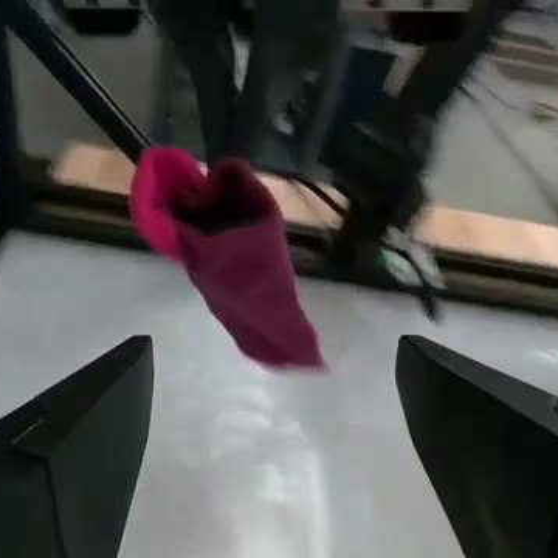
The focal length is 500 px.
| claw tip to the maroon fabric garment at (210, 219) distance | 99 millimetres. |
